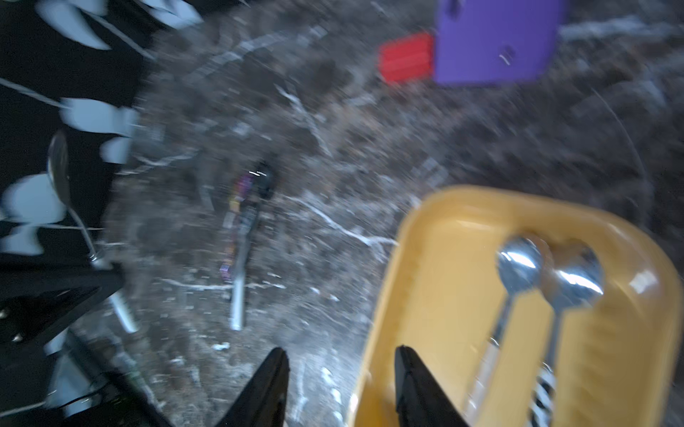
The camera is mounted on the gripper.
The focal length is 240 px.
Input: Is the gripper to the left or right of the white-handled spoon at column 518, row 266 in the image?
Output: Left
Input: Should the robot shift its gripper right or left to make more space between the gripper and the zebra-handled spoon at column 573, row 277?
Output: Left
